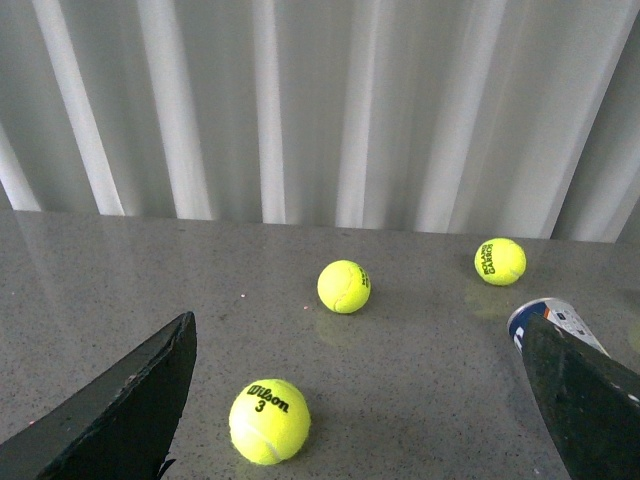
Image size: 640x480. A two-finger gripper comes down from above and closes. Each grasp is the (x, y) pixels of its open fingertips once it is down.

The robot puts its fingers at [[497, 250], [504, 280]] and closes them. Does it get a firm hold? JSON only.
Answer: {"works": true}

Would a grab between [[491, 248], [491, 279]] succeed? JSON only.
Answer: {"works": true}

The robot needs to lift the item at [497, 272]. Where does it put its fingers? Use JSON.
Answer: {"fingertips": [[474, 247], [532, 273]]}

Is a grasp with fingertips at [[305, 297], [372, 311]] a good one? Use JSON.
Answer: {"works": false, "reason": "slips"}

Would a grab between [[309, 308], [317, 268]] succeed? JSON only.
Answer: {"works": false, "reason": "slips"}

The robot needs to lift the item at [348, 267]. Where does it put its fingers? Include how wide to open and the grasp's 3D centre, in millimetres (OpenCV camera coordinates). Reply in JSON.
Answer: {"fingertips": [[313, 283], [374, 287]], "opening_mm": 78, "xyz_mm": [31, 51, 512]}

